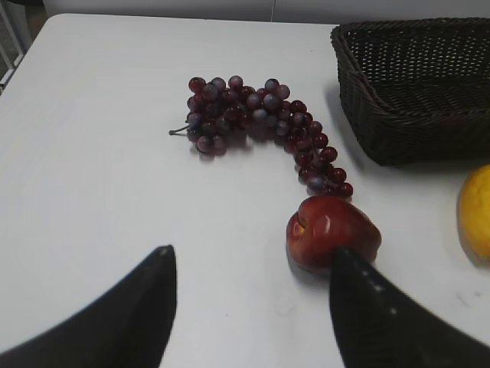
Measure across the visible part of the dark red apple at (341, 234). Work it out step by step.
Physical size ~ 8.5 cm
Edge pixels: (286, 234), (380, 234)
Size in the image = 380 - 286 = 94 px
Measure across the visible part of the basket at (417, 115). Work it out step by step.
Physical size ~ 18.9 cm
Edge pixels: (409, 20), (417, 161)
Size in the image = sqrt((417 - 409)**2 + (161 - 20)**2) = 141 px
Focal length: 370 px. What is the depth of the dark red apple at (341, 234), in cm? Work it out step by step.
Depth = focal length * physical size / size in the image = 370 * 8.5 / 94 = 33.5 cm
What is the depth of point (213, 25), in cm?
65.5
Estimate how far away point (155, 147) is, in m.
0.465
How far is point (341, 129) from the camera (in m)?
0.502
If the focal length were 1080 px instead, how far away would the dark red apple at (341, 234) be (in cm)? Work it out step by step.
Depth = focal length * physical size / size in the image = 1080 * 8.5 / 94 = 97.7 cm
